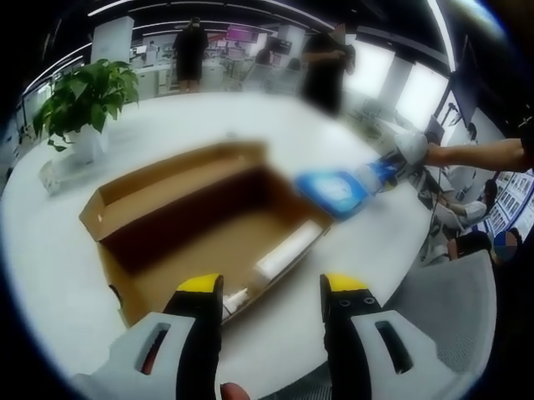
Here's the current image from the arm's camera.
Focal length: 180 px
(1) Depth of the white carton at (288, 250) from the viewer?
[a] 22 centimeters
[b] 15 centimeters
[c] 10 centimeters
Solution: [a]
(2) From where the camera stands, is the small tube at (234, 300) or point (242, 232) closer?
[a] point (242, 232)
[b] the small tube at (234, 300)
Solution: [b]
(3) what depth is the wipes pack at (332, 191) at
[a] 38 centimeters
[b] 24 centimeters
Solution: [a]
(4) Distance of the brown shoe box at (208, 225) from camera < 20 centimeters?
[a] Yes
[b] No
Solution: [b]
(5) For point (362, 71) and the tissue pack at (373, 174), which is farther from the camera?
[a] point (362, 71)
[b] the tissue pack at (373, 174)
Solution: [a]
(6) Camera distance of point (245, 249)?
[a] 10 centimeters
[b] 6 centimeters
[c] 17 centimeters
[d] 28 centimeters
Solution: [d]
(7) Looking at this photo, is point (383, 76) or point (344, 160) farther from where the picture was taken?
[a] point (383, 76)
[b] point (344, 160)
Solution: [a]
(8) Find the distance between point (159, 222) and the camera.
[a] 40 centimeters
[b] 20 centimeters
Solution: [b]
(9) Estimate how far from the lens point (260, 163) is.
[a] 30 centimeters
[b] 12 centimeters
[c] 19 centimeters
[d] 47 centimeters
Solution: [a]
